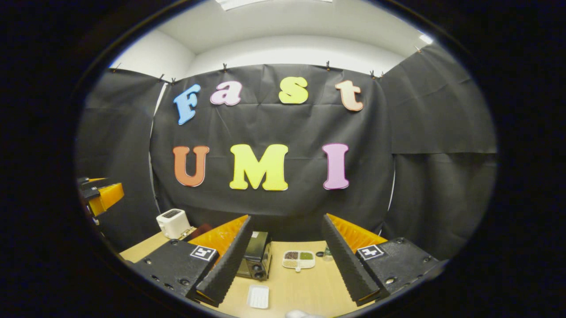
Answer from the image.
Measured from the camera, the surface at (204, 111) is 0.782 m away.
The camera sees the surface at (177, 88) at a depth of 0.725 m.
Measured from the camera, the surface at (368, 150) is 0.748 m away.
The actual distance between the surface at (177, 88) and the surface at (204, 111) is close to 0.417 m.
